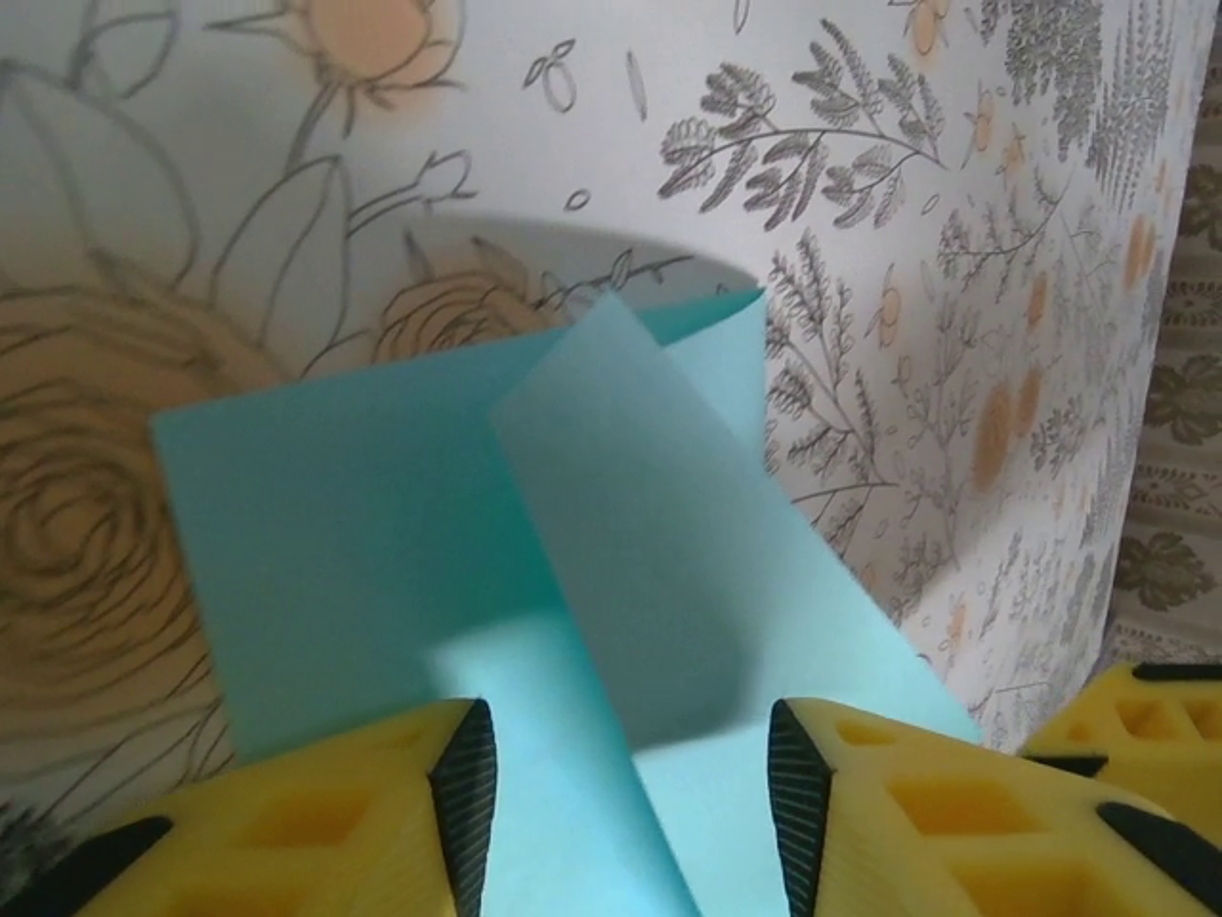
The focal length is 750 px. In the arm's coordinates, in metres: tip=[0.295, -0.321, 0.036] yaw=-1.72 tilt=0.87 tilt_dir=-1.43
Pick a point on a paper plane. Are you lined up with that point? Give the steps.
Paper plane: at (363, 554)
Where the gripper would land if lowered straight down: (542, 687)
Gap right in the image ≈ -0.024 m
Gap up in the image ≈ 0.026 m
Image right, in the arm's axes = (cos(yaw), sin(yaw)) = (cos(-1.72), sin(-1.72)) = (-0.149, -0.989)
Image up, in the arm's axes = (-sin(yaw), cos(yaw)) = (0.989, -0.149)
Move = gap right × image right + gap up × image up = -0.024 × (-0.149, -0.989) + 0.026 × (0.989, -0.149) = (0.029, 0.020) m
New position = tip + move = (0.295, -0.321) + (0.029, 0.020) = (0.324, -0.301) m
Distance to move = √(0.029² + 0.020²) = 0.035 m
Lined up (within 0.02 m)? 0.035 ≥ 0.02, so no
